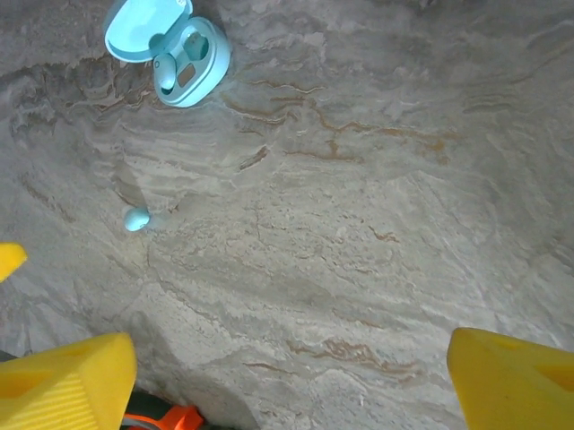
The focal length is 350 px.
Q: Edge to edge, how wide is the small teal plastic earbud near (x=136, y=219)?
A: 1.8 centimeters.
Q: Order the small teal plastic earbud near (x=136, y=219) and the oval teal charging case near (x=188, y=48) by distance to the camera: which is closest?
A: The oval teal charging case.
